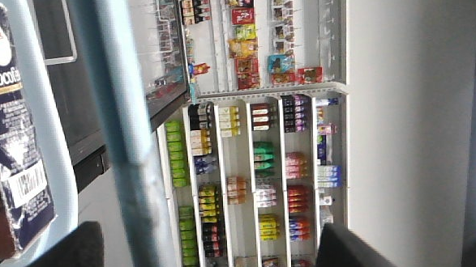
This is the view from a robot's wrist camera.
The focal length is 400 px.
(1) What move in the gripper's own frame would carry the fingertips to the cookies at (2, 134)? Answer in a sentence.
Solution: Expressed in the hand's own frame, the displacement to the cookies at (2, 134) is 0.100 m left, 0.008 m up and 0.082 m forward.
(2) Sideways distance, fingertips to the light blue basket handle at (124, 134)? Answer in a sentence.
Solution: With respect to the gripper tips, the lateral displacement of the light blue basket handle at (124, 134) is 0.018 m left.
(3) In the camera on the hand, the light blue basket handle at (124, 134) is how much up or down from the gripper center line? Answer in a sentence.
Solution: The up/down move of the end effector in its own frame that lines it up with the light blue basket handle at (124, 134) is 0.047 m up.
